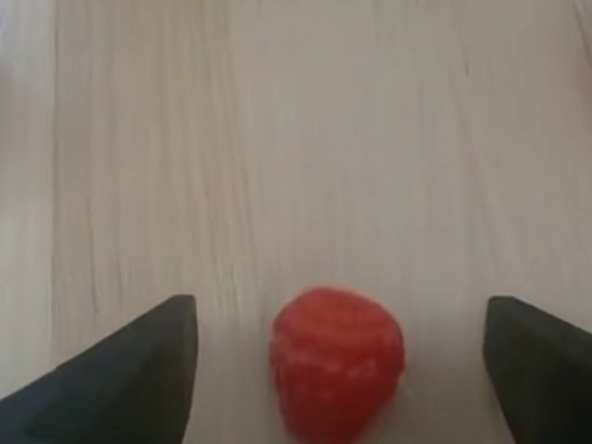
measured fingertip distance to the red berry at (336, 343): 0.014 m
